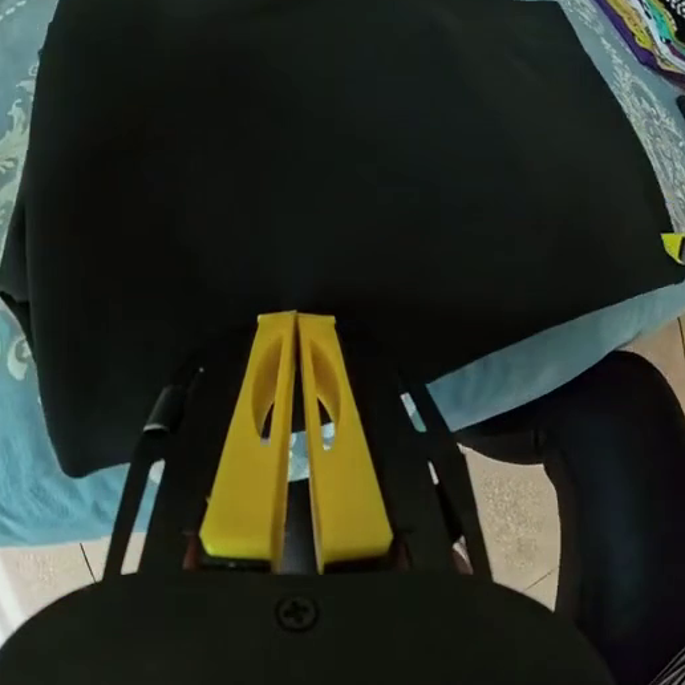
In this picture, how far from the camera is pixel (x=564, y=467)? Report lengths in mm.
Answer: Approx. 401 mm
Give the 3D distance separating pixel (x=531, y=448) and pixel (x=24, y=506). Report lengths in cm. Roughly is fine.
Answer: Approx. 55 cm
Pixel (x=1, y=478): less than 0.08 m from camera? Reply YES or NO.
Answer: NO
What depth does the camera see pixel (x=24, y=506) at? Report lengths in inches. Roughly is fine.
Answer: Approx. 7 in
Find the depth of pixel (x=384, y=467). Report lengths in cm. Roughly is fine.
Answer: Approx. 8 cm
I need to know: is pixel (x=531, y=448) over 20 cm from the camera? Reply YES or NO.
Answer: YES
